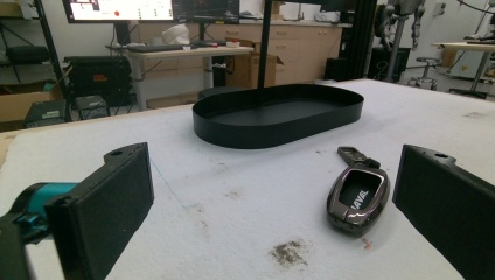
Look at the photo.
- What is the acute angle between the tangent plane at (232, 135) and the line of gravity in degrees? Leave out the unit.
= 2
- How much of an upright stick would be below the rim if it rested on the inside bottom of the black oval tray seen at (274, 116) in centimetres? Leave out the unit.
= 2.9
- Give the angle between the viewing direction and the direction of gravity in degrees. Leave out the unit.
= 66
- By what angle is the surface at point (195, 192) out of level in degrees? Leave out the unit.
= 0
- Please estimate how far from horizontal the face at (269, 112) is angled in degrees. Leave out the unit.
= 1
